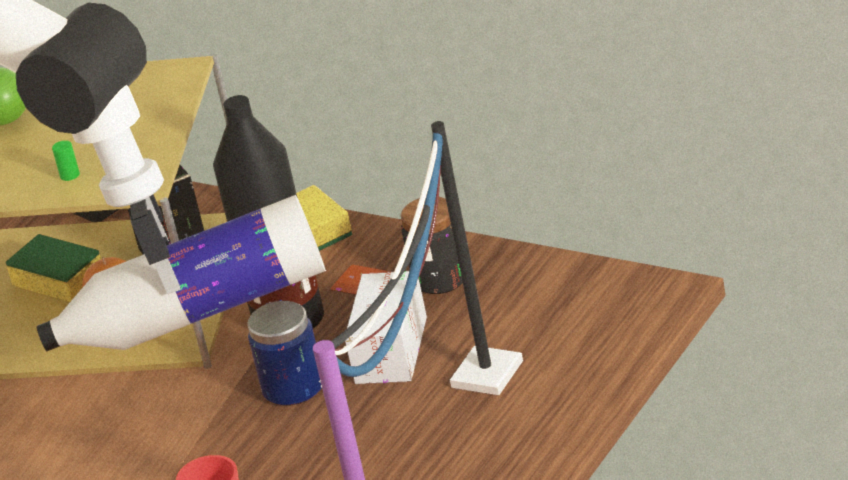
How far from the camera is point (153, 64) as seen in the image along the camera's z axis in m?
3.72

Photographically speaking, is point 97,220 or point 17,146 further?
point 97,220

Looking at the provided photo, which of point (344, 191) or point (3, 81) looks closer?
point (3, 81)

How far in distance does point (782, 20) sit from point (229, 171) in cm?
198.1

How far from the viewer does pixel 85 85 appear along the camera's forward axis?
3.07 meters

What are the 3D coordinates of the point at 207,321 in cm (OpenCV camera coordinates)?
(-26.3, 9.9, 365.9)

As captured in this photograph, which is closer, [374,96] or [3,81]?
[3,81]

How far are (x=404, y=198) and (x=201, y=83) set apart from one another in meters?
1.35

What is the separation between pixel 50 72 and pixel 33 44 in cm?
4.2

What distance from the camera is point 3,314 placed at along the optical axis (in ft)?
12.30

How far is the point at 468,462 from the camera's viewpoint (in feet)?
11.02

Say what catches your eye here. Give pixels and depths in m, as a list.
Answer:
- bottle (201,276): 3.198 m
- box (406,339): 3.488 m

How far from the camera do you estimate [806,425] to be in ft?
14.18

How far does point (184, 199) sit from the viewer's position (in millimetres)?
3727

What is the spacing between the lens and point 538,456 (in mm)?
3346

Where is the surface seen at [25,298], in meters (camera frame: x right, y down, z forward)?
(-0.499, 0.073, 3.769)

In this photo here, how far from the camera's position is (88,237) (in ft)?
12.67

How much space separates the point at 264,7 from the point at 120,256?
1858 mm
